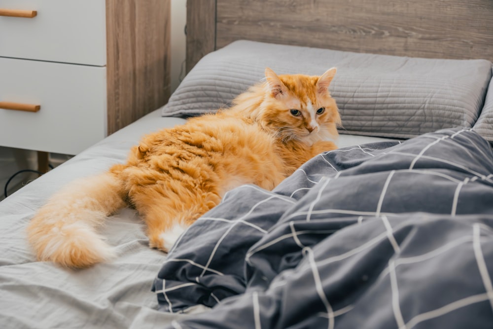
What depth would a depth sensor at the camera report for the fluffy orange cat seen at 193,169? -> Approx. 1.33 m
